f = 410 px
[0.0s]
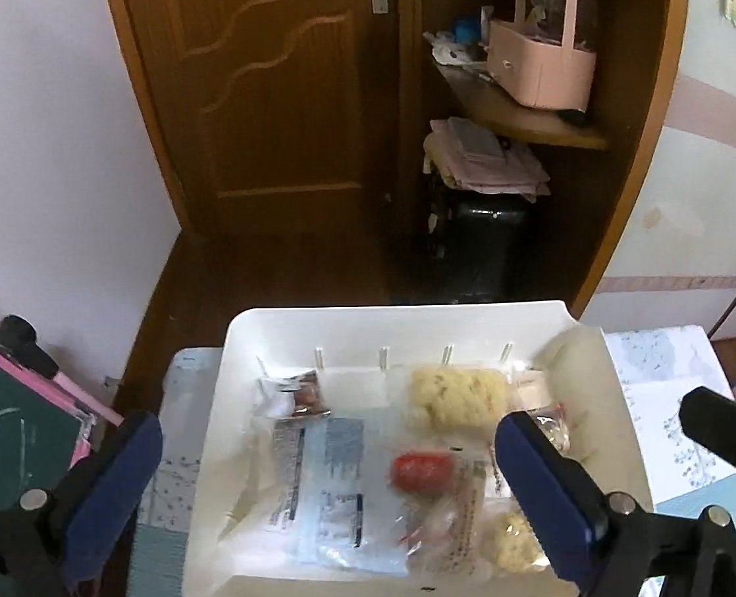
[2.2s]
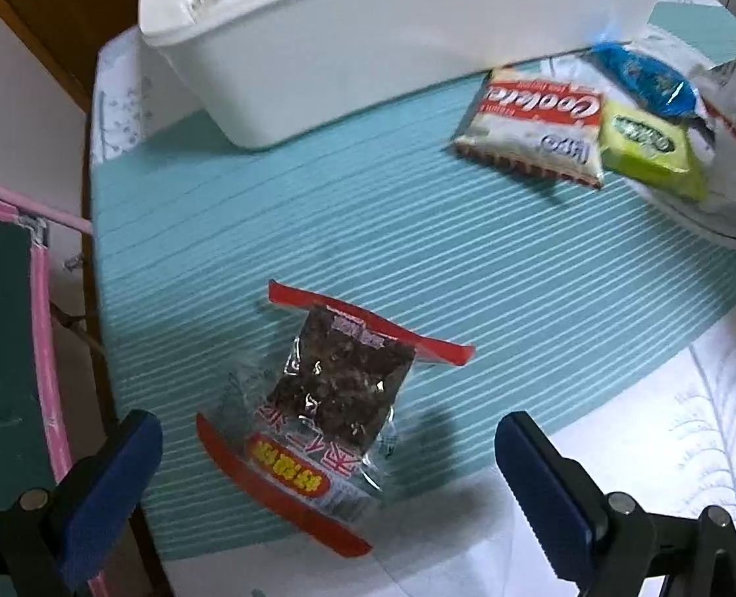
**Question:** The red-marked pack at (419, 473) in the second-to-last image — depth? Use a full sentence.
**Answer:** Relative to the camera, the red-marked pack at (419, 473) in the second-to-last image sits at a depth of 27.1 centimetres.

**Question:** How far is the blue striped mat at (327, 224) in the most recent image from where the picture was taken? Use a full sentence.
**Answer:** The distance between the lens and the blue striped mat at (327, 224) in the most recent image is 16.8 centimetres.

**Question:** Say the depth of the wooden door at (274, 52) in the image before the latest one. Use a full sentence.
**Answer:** Relative to the camera, the wooden door at (274, 52) in the image before the latest one sits at a depth of 102.2 centimetres.

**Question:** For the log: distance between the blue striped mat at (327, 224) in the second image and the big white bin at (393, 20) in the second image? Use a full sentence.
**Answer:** The blue striped mat at (327, 224) in the second image and the big white bin at (393, 20) in the second image are 9.2 centimetres apart.

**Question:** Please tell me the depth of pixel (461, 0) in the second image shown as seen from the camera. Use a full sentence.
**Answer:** Pixel (461, 0) in the second image shown lies at roughly 13.4 centimetres from the camera.

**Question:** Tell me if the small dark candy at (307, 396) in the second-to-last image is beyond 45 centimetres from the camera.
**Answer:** No

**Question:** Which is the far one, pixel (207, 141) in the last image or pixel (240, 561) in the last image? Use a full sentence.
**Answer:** Of the two, pixel (207, 141) in the last image and pixel (240, 561) in the last image, the farther is pixel (207, 141) in the last image.

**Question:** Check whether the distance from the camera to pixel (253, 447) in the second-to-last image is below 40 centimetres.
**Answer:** Yes

